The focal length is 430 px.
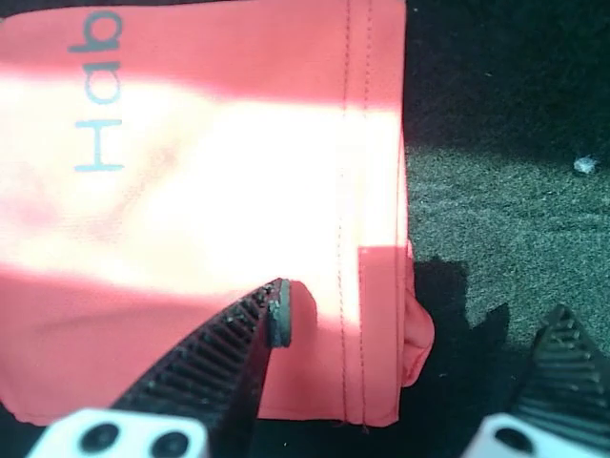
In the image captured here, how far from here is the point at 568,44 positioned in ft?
0.495

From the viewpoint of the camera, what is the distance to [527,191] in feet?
0.549

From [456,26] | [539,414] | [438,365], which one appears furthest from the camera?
[438,365]

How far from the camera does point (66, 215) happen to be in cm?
16.9

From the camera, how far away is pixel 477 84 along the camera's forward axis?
0.515 feet

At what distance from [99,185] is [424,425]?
178 mm

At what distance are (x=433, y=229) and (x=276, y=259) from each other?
0.214 feet

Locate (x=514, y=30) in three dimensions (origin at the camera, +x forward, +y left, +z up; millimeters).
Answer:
(151, -74, 67)

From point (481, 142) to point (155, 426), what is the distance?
0.471ft

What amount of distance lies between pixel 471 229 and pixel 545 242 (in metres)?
0.030

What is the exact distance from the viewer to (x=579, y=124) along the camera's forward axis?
15.8 centimetres

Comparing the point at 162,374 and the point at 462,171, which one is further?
the point at 462,171

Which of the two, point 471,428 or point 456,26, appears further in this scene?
point 471,428

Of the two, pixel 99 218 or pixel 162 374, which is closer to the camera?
pixel 162 374

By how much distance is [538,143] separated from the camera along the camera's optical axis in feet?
0.530

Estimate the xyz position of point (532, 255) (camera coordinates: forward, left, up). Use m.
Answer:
(0.175, -0.093, -0.013)

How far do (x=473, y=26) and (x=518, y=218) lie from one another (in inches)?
2.90

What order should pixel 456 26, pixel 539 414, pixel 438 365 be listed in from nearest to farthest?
pixel 539 414, pixel 456 26, pixel 438 365

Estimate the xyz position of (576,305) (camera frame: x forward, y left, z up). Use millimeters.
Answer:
(180, -114, -34)

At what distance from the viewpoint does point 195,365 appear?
9.5 centimetres

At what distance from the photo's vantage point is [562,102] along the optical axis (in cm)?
15.7

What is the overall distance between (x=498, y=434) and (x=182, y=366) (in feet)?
0.206

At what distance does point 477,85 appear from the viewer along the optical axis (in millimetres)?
157
